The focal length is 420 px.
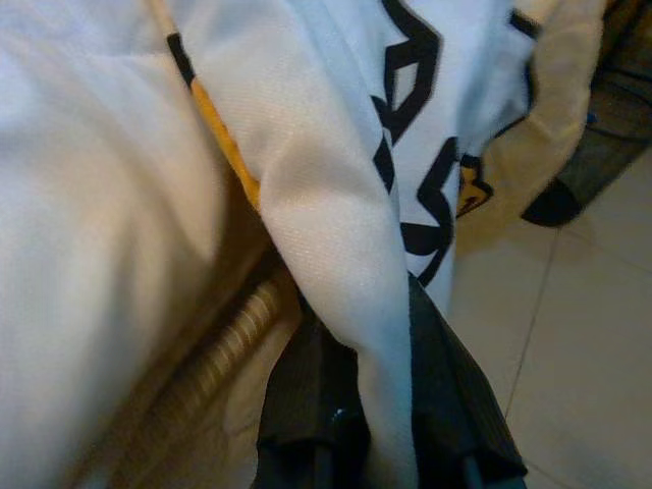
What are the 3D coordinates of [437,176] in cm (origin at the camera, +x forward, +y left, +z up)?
(11.9, -3.1, 2.0)

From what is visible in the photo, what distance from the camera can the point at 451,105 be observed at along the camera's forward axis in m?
0.12

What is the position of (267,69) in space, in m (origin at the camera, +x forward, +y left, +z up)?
(0.066, 0.010, 0.028)

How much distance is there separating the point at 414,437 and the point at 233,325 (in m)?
0.06

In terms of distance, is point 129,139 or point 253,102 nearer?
point 253,102

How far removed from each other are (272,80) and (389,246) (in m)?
0.03

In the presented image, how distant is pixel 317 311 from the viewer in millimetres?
63

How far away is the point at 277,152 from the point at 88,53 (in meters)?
0.06

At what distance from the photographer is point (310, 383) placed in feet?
0.21

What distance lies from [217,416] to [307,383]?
0.183 feet

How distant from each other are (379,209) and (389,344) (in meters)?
0.02

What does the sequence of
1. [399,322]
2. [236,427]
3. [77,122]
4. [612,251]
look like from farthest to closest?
[612,251] > [236,427] > [77,122] > [399,322]

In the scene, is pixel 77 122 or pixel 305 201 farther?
pixel 77 122

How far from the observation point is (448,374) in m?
0.06

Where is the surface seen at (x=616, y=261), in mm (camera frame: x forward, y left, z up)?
(869, -604, -31)

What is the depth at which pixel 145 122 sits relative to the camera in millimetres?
91

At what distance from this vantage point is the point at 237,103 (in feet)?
0.23

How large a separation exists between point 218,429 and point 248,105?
0.272ft

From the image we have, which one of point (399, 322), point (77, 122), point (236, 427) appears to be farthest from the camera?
point (236, 427)

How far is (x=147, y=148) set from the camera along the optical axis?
9.0 centimetres

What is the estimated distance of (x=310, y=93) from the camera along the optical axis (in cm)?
6.4

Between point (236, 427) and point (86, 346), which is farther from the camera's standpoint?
point (236, 427)

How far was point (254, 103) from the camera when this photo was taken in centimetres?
6.7
